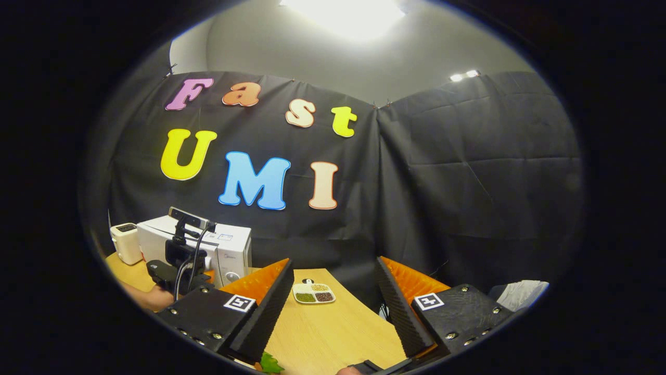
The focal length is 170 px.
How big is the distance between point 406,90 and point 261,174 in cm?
192.2

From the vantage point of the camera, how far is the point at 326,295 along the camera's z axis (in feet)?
1.719

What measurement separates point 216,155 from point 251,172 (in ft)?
0.721

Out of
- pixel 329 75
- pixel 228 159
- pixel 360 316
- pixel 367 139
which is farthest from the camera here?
pixel 329 75

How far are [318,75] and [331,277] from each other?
2021mm

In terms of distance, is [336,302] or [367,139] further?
[367,139]

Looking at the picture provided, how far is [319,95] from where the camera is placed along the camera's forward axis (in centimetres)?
98.9

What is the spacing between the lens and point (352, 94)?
129.3 cm

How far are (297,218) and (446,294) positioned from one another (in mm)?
833

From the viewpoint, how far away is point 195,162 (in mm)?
609

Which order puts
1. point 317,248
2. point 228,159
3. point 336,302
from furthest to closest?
point 317,248
point 228,159
point 336,302

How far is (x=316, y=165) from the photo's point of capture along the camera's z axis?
3.029 feet

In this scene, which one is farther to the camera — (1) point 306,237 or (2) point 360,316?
(1) point 306,237

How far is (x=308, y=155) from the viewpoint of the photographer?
0.913 metres

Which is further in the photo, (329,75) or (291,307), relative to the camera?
(329,75)

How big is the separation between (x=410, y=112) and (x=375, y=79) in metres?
1.148

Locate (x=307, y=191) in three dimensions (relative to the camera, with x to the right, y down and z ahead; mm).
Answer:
(-149, 1, 886)

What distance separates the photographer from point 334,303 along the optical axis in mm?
480

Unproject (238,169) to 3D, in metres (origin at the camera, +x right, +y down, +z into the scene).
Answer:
(-0.485, -0.126, 0.729)

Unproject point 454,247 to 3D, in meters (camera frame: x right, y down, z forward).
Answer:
(0.575, 0.308, 0.610)

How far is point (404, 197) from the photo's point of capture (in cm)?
88.4

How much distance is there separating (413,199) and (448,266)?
1.537 ft

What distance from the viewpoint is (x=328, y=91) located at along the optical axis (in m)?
1.027
